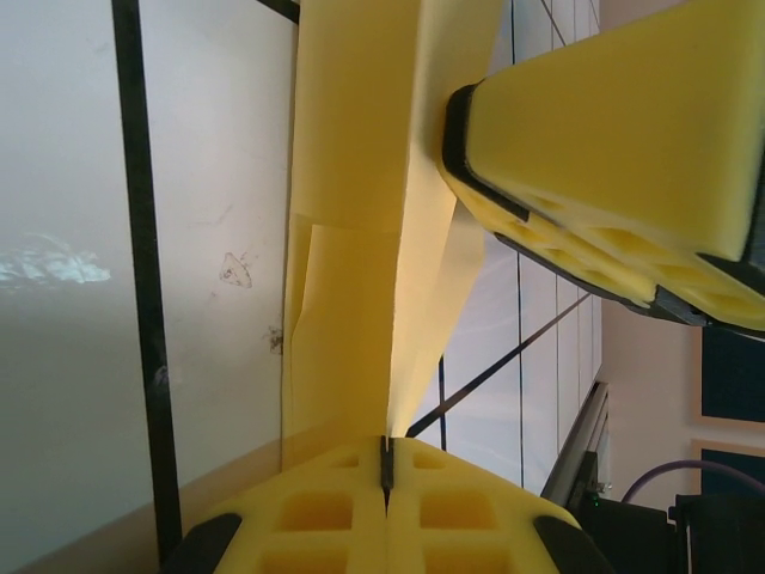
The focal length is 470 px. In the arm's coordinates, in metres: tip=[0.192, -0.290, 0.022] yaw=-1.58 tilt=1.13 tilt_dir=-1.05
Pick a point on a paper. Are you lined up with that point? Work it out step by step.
Paper: at (353, 239)
Spot straight below the gripper: (323, 449)
Error right in the image ≈ -0.012 m (measured parallel to the ground, though from here the point appears right of the landing spot)
Error up in the image ≈ 0.043 m
Image right, in the arm's axes = (cos(yaw), sin(yaw)) = (cos(-1.58), sin(-1.58)) = (-0.009, -1.000)
Image up, in the arm's axes = (-sin(yaw), cos(yaw)) = (1.000, -0.009)
Move = error right × image right + error up × image up = -0.012 × (-0.009, -1.000) + 0.043 × (1.000, -0.009) = (0.043, 0.012) m
New position = tip + move = (0.192, -0.290) + (0.043, 0.012) = (0.235, -0.278) m
Distance to move = √(0.043² + 0.012²) = 0.045 m
Lined up (within 0.02 m)? 0.045 ≥ 0.02, so no
